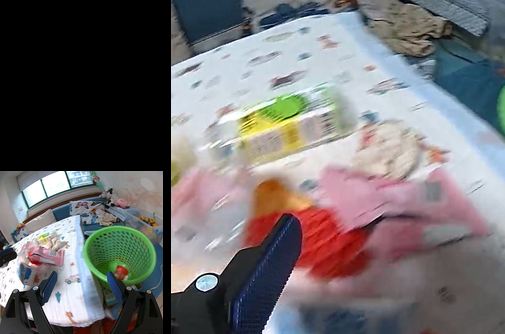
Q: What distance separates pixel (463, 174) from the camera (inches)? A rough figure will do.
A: 11 inches
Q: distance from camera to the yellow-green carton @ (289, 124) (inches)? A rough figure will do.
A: 12 inches
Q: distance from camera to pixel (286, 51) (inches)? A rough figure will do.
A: 20 inches
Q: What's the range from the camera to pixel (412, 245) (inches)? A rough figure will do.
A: 8 inches
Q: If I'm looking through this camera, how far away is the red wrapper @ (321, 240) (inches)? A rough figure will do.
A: 8 inches
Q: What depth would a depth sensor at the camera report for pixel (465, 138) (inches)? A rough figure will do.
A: 12 inches
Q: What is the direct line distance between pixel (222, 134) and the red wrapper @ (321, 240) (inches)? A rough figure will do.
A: 7 inches
